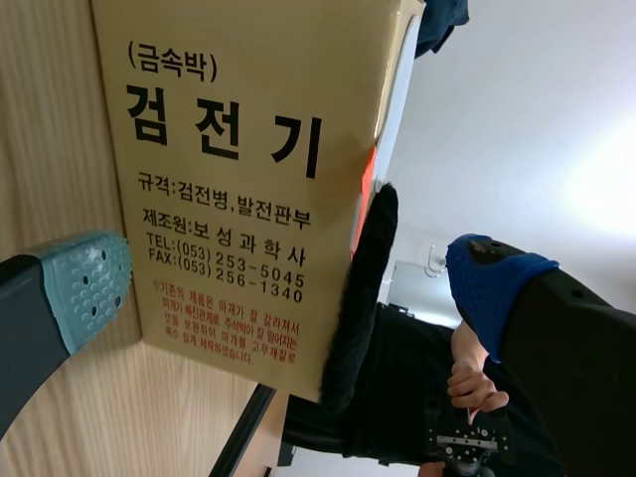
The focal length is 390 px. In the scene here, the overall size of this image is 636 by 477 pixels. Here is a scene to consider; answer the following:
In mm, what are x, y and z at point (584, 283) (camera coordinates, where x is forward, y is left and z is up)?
(2342, -1587, -289)

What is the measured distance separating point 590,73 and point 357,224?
130.7 centimetres

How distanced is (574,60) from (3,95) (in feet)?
4.371

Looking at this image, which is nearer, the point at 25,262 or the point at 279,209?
the point at 25,262

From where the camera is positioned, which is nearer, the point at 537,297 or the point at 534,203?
the point at 537,297

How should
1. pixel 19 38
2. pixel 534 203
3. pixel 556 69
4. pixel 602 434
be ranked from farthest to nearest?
1. pixel 534 203
2. pixel 556 69
3. pixel 19 38
4. pixel 602 434

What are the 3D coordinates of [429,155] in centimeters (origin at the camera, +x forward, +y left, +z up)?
(173.0, -46.9, 36.0)

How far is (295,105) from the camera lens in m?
0.118

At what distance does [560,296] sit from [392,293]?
2.580 meters

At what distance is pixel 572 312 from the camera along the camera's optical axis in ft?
0.237

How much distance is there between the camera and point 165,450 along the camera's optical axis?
0.283 metres

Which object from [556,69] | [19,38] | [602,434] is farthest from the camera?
[556,69]

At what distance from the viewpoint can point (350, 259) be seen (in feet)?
0.466

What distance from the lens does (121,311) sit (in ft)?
0.617

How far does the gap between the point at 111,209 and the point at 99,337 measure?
0.064 m

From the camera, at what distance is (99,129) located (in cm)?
15.0

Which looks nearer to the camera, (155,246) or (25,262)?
(25,262)

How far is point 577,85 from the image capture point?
3.792 ft

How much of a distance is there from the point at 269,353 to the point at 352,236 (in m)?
0.073

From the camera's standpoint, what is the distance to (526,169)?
160.0 centimetres

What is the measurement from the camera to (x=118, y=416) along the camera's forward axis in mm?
216

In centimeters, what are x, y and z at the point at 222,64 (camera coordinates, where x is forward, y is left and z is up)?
(11.8, 3.1, 5.3)

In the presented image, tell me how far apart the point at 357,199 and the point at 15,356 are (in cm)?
9.6
